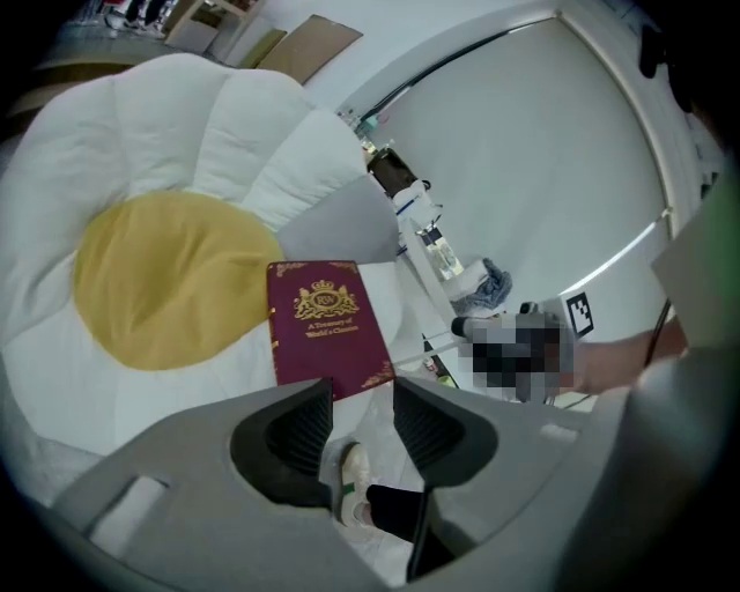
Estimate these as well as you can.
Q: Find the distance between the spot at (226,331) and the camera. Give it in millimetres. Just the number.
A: 209
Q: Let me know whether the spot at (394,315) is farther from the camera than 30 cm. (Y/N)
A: Y
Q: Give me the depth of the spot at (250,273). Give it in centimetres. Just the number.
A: 28.1
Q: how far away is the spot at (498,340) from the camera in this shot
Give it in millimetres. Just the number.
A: 167
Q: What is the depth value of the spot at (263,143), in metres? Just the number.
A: 0.303
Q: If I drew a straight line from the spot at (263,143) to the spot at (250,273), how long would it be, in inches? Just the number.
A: 12.9
